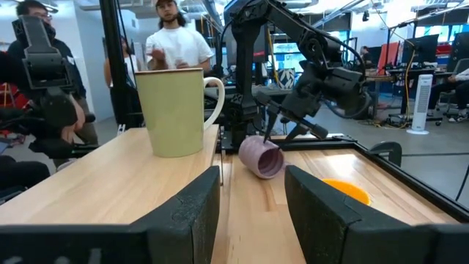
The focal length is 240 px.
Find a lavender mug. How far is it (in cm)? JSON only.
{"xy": [261, 155], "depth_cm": 54.5}
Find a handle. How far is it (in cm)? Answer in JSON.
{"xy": [220, 102], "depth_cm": 38.7}
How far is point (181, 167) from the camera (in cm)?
29.3
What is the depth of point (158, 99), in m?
0.288
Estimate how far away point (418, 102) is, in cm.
376.0
